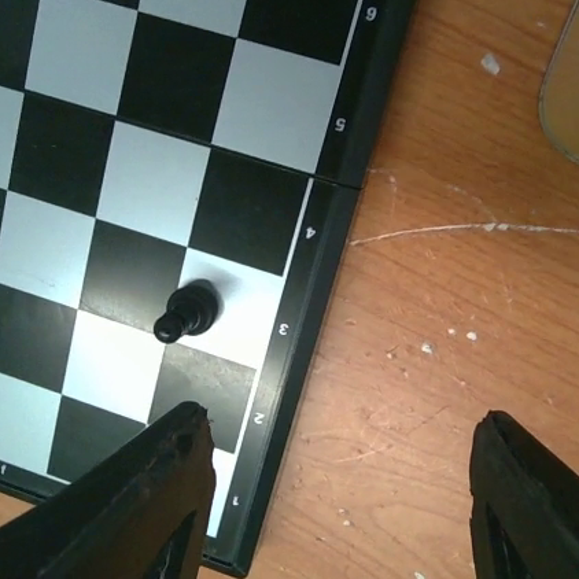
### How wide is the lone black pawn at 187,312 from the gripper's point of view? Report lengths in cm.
Approx. 1.5 centimeters

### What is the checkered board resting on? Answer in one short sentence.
The board is resting on a scratched wooden surface.

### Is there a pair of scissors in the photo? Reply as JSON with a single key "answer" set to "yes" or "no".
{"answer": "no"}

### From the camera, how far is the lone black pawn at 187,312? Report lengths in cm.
Approx. 16.0 centimeters

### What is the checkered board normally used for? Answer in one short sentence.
It is used for playing chess.

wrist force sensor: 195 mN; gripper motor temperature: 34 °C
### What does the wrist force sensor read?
195 mN

